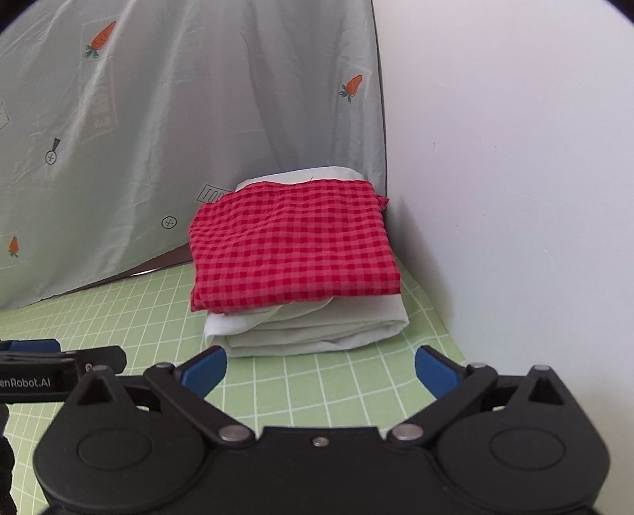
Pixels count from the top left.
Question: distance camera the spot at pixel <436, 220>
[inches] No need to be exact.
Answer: 12 in.

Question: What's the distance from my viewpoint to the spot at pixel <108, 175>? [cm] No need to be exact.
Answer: 39 cm.

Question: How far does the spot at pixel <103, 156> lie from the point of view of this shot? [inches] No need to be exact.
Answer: 14 in.

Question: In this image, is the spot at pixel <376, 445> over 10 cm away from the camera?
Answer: No.

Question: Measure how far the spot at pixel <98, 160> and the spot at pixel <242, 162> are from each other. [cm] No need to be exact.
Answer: 26 cm.

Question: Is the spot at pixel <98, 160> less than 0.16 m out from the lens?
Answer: No.

